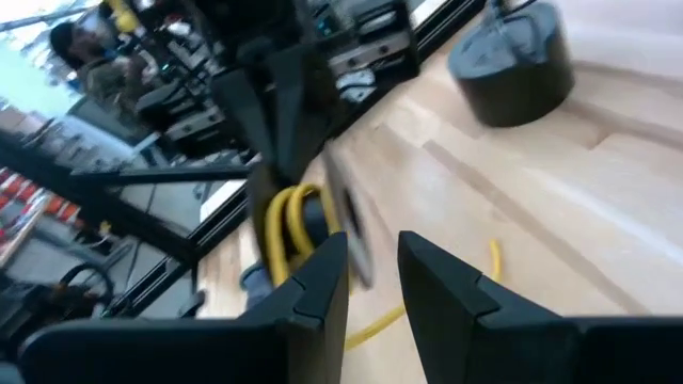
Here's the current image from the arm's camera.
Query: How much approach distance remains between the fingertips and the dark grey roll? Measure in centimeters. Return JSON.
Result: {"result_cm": 23.3}
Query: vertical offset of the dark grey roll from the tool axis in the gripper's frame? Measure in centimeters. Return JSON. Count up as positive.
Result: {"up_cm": 5.7}
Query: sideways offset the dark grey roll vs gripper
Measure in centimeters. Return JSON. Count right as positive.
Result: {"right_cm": 14.3}
